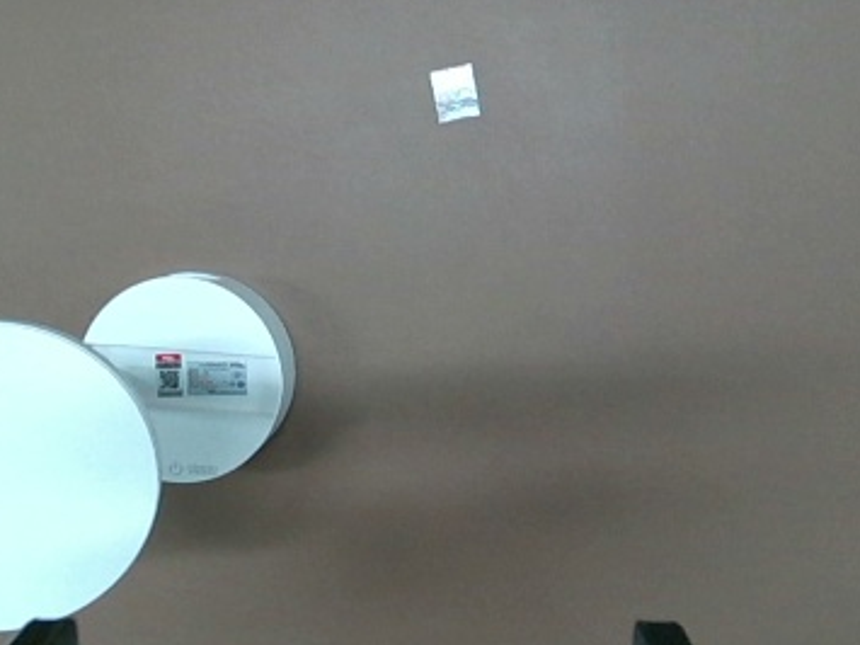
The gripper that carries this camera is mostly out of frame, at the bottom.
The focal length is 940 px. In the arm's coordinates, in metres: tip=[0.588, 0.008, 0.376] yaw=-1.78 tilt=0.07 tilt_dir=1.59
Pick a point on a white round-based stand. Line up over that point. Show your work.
White round-based stand: pixel (192, 379)
Where the gripper would land: (445, 325)
Gap right in the image: about -0.142 m
Gap up in the image: about -0.025 m
Image right, in the arm's axes = (cos(yaw), sin(yaw)) = (cos(-1.78), sin(-1.78)) = (-0.208, -0.978)
Image up, in the arm's axes = (-sin(yaw), cos(yaw)) = (0.978, -0.208)
Move = gap right * image right + gap up * image up = -0.142 * (-0.208, -0.978) + (-0.025) * (0.978, -0.208) = (0.005, 0.144) m
Goal = tip + move = (0.588, 0.008) + (0.005, 0.144) = (0.593, 0.152) m
Distance to move = sqrt(0.005^2 + 0.144^2) = 0.144 m
Lined up already (within 0.02 m)? 0.144 >= 0.02, so no
